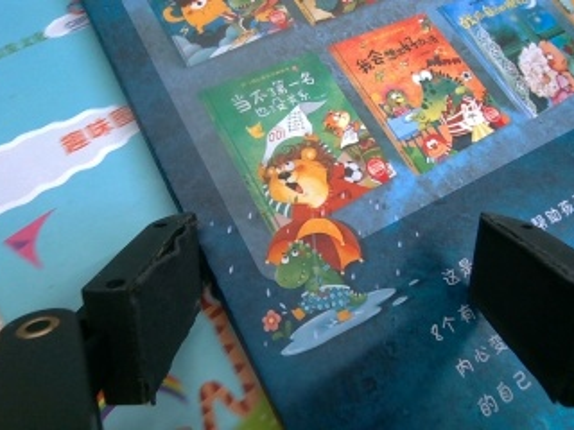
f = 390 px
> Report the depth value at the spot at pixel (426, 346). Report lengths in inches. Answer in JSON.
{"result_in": 3}
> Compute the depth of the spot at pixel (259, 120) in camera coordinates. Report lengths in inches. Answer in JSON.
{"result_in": 4}
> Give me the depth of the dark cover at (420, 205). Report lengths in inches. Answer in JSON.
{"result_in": 4}
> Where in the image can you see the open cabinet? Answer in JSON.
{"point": null}
